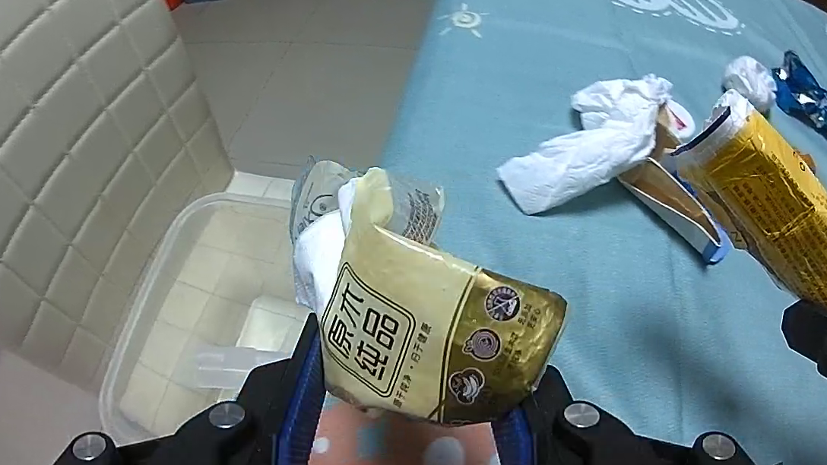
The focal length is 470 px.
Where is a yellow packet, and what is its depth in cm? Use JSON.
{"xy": [428, 334], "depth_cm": 8.4}
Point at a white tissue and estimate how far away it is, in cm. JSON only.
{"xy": [745, 74], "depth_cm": 27.0}
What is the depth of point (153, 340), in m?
0.415
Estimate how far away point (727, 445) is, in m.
0.061
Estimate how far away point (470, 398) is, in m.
0.082
